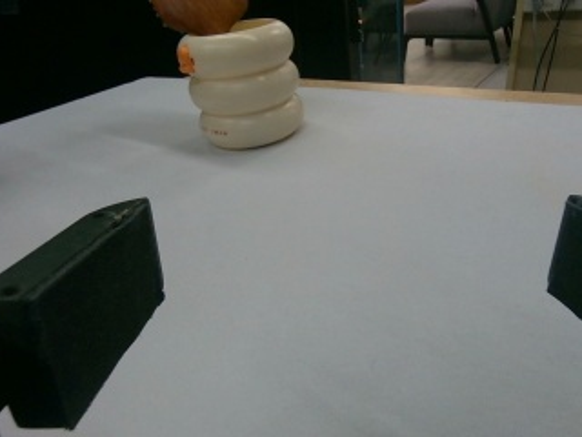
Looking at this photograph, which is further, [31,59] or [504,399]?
[31,59]

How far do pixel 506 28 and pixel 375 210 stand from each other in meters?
3.758

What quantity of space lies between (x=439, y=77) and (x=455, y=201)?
300.5 cm

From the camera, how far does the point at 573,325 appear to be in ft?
0.516

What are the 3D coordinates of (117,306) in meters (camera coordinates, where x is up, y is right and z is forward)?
(-0.016, -0.032, 0.077)

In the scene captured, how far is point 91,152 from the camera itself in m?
0.435

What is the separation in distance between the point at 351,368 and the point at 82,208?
0.260 m

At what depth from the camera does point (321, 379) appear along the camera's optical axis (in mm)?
161

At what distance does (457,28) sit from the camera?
9.530ft

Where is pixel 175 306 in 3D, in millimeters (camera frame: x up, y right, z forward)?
(-46, -60, 214)

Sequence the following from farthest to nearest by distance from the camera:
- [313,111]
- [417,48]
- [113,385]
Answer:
[417,48] > [313,111] > [113,385]

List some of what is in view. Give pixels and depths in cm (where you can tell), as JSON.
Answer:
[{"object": "cup", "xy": [242, 84], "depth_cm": 34.0}, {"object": "brush", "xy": [199, 11]}]

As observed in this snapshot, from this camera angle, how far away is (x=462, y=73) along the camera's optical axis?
2872 millimetres

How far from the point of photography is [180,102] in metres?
0.553

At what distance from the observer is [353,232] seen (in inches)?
9.48

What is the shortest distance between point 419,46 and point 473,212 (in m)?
4.191

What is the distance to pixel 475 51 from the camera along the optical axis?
335.4 centimetres

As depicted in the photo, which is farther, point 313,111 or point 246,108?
point 313,111
